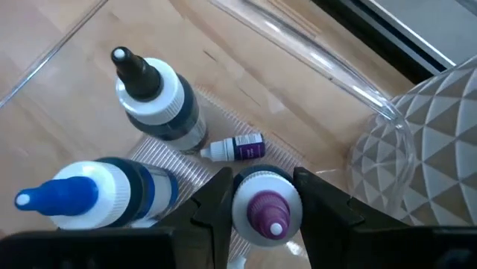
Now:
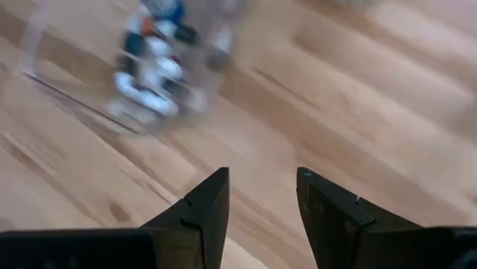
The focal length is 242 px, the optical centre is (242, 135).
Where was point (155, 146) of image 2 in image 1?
out of view
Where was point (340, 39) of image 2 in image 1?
out of view
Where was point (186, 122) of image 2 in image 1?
out of view
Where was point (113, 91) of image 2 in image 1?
out of view
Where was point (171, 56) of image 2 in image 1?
out of view
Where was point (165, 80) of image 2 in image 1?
out of view
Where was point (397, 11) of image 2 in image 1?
out of view
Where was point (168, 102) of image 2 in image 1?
out of view
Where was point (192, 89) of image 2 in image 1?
out of view
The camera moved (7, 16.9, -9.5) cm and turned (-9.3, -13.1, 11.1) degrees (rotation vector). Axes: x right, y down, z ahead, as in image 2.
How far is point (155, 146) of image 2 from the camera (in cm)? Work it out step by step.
Match in image 1: out of view, so can't triangulate
Estimated depth ≈ 29.9 cm
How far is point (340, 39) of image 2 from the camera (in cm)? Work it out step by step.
Match in image 1: out of view, so can't triangulate
Estimated depth ≈ 25.7 cm
